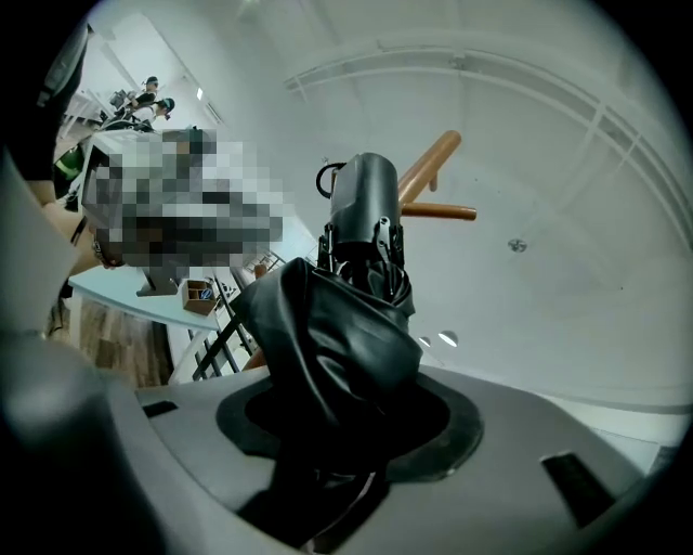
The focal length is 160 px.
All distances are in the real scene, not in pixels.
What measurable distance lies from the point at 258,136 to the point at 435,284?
6.107 metres

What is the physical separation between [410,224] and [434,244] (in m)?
0.659

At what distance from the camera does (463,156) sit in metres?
1.466

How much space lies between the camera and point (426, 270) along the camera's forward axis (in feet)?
14.063

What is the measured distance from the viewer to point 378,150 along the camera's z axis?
7.548ft

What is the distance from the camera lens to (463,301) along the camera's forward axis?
364.6 centimetres

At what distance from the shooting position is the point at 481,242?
7.311 feet

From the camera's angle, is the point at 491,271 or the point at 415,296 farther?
the point at 415,296

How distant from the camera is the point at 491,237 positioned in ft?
6.613

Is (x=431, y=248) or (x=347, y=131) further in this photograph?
(x=431, y=248)

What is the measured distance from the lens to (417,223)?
3.138m

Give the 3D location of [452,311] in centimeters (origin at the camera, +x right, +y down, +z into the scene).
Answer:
(305.8, 97.8, 425.3)

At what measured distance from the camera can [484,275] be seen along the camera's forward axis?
2684 mm

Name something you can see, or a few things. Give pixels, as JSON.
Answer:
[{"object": "black umbrella", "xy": [350, 324]}]

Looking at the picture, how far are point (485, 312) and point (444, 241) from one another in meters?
2.095

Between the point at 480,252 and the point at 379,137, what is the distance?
2.545 metres

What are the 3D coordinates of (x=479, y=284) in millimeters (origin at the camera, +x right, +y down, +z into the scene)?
(2827, 138, 2955)

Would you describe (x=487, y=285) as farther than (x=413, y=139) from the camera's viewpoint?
Yes
